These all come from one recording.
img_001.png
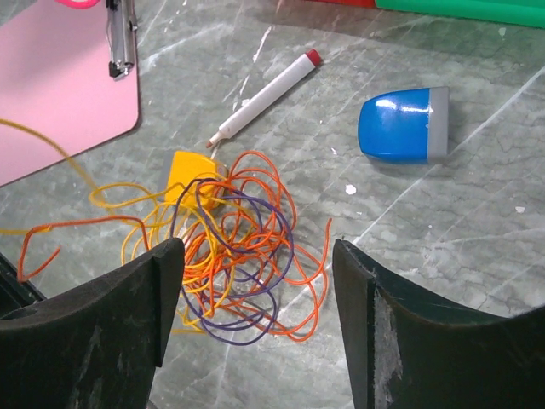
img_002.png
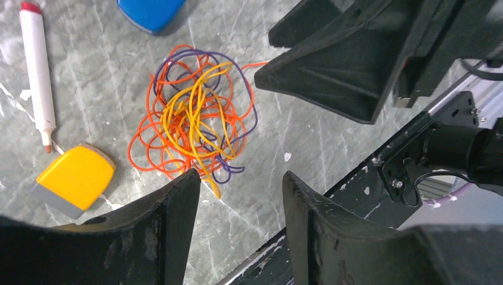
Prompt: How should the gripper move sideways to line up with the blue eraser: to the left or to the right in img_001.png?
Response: right

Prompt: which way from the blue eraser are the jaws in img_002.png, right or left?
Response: right

